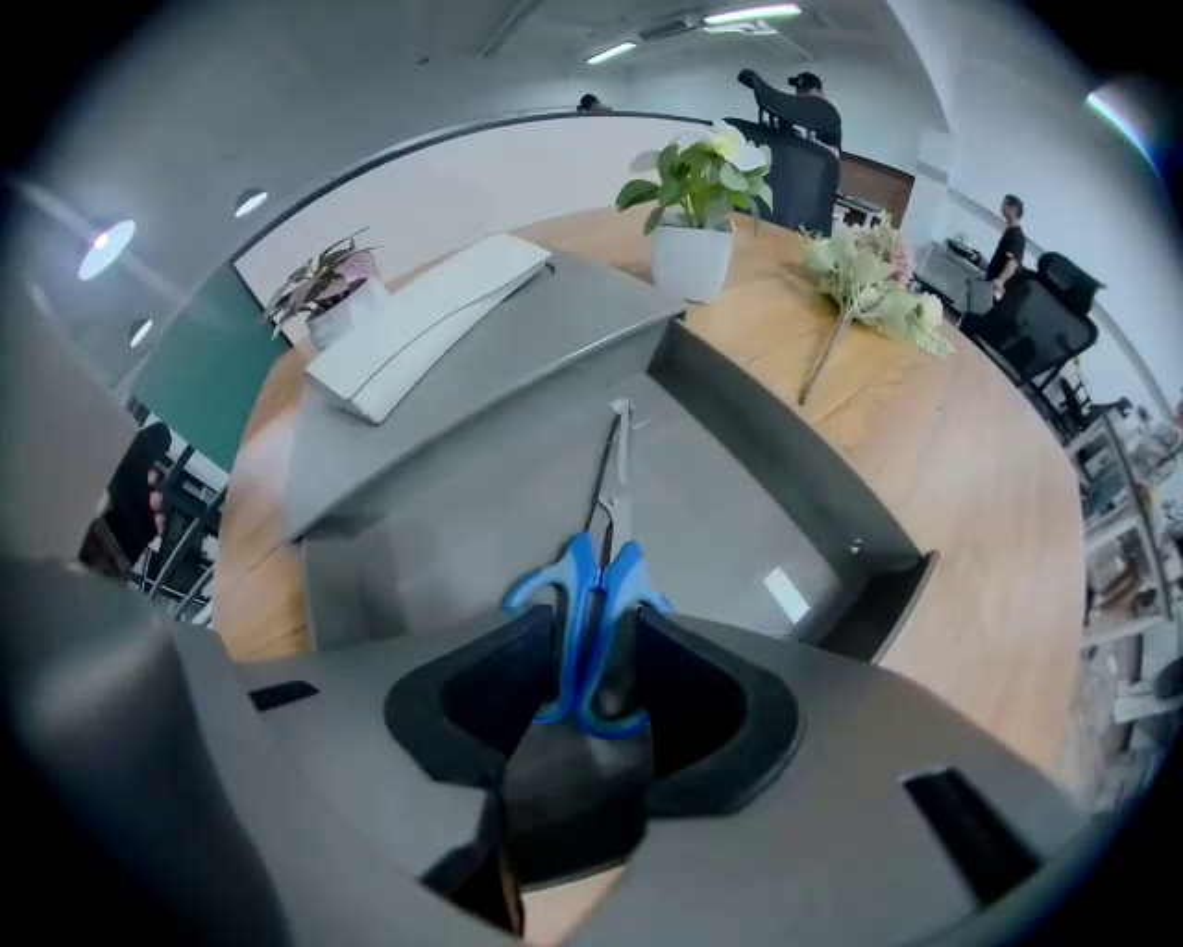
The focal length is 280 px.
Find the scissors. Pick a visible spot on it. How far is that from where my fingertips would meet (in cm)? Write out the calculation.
Where the fingertips would meet: pixel (576, 604), depth ≈ 10.7 cm
Scissors: pixel (601, 561), depth ≈ 11.4 cm
Forward = object depth - fingertip depth = 11.4 - 10.7 = 0.7 cm
Right of the fingertips ≈ 1.0 cm
Down from the fingertips ≈ -1.6 cm
Distance = sqrt(forward^2 + right^2 + down^2) = sqrt(0.7^2 + 1.0^2 + (-1.6)^2) = 2.0 cm
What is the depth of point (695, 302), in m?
0.22
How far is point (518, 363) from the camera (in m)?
0.12
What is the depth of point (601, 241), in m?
0.34
